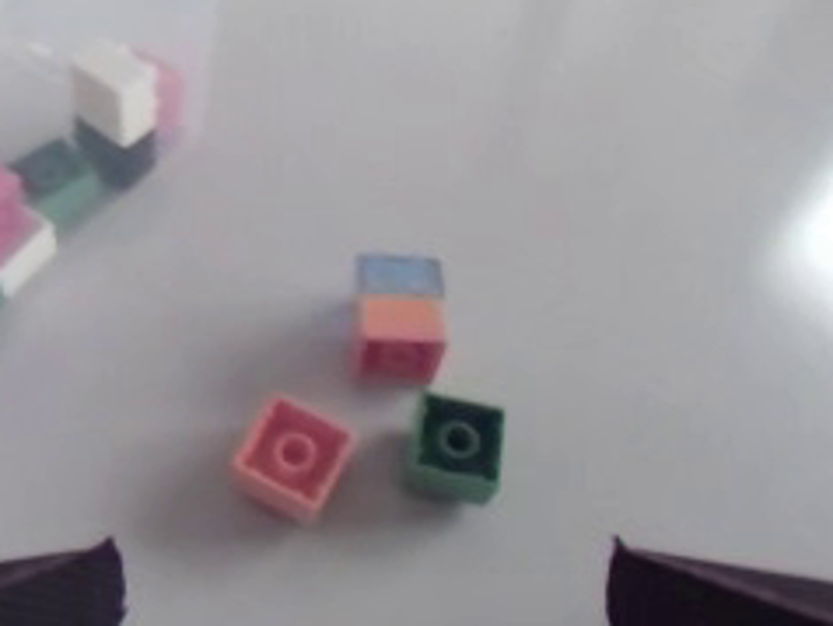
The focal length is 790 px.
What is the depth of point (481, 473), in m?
0.277
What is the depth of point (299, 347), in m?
0.311
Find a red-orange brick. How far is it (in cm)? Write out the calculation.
Position in the image: (292, 452)
Opposite edges: (267, 506), (314, 412)
Span in the image = √((314 - 267)² + (506 - 412)²) = 105 px
Real span ≈ 3.7 cm
Depth = focal length · real span / span in the image = 790 · 3.7 / 105 = 27.8 cm
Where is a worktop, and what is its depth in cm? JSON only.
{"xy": [782, 211], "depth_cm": 39.8}
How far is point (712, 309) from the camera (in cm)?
35.1
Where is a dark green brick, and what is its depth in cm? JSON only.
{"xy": [456, 442], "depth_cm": 28.1}
